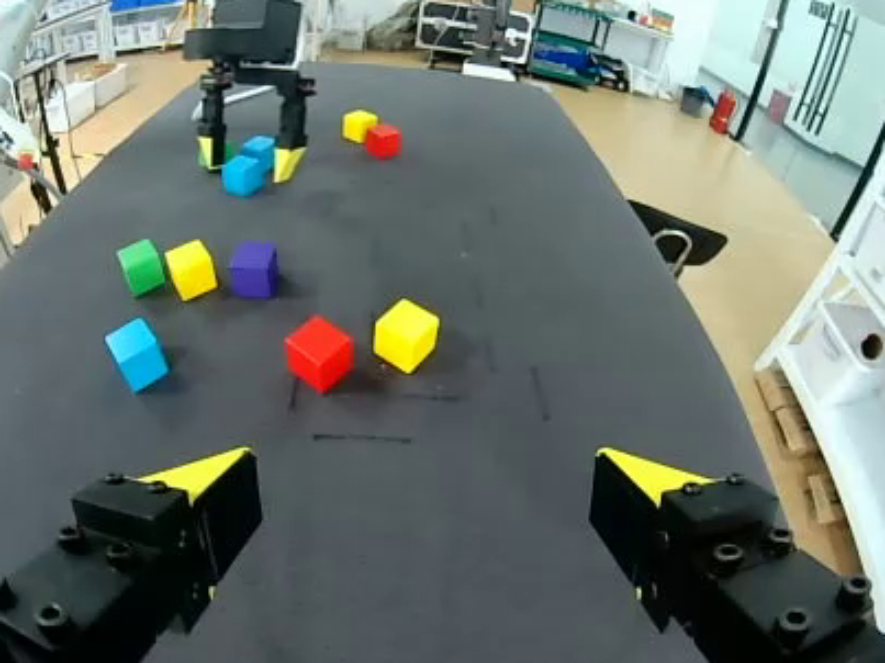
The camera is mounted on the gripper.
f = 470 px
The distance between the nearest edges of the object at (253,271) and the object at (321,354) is 0.06 metres.
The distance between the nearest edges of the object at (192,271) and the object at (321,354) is 0.10 metres.
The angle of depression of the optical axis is 46°.
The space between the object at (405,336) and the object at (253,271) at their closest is 0.09 metres.
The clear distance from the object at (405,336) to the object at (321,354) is 0.02 metres.
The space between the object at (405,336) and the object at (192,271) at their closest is 0.13 metres.
